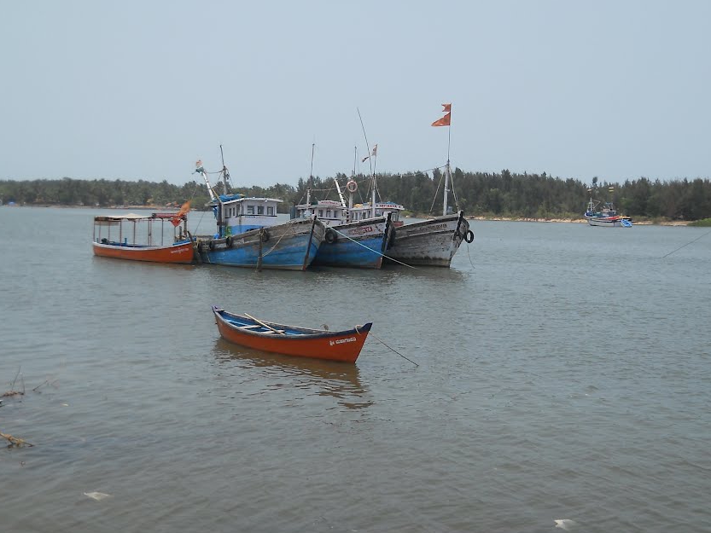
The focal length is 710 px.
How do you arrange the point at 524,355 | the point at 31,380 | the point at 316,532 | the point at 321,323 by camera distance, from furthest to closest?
the point at 321,323 → the point at 524,355 → the point at 31,380 → the point at 316,532

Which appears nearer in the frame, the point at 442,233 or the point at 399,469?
the point at 399,469

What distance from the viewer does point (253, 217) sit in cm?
4103

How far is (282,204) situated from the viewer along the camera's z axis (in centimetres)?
4308

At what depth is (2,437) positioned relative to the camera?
11.3 meters

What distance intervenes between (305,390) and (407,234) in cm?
2798

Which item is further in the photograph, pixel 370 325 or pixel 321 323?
pixel 321 323

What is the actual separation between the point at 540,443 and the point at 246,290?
2131 centimetres

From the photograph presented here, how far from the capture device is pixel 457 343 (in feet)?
67.5

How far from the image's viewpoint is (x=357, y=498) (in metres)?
9.54

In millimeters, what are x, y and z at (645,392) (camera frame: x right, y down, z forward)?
(6351, 2766, 15220)

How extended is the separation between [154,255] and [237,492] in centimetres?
3406

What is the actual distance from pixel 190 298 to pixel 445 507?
20.8m

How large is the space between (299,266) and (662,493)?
2954 centimetres

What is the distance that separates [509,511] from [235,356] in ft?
33.4

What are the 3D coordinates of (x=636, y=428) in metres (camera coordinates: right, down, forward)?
(5.13, 2.96, 12.68)

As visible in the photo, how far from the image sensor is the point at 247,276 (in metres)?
36.7

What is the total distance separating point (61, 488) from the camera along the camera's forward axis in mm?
9519

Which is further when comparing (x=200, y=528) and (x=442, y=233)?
(x=442, y=233)

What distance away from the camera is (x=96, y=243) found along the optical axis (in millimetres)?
46002

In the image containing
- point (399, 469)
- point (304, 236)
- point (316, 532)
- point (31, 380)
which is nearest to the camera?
point (316, 532)

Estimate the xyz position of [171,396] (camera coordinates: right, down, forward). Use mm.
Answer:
(-3643, 2597, 14055)

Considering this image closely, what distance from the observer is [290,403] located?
1390 centimetres
